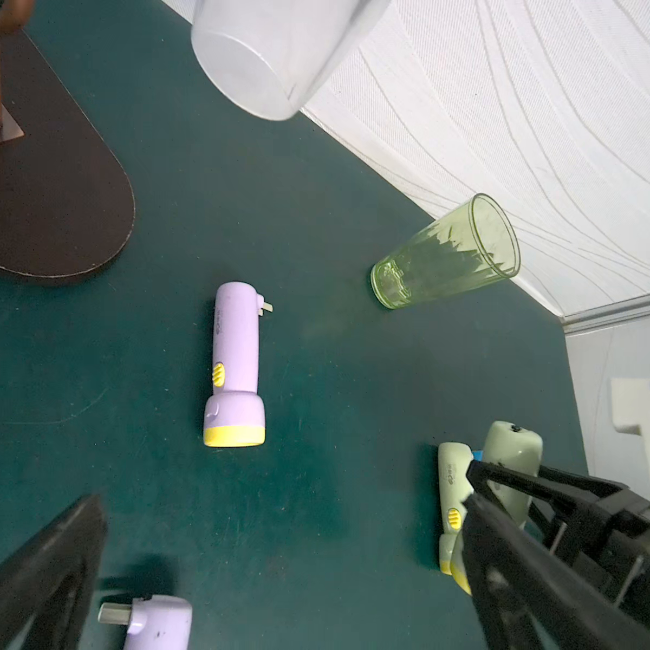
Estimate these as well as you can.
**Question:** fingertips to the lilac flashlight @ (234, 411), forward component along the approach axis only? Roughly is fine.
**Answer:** 14 centimetres

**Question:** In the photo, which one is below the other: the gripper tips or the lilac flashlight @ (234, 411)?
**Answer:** the gripper tips

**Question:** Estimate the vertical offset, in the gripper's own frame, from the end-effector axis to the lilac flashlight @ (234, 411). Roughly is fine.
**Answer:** down by 9 centimetres

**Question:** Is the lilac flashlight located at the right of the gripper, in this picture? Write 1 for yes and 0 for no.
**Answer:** 0

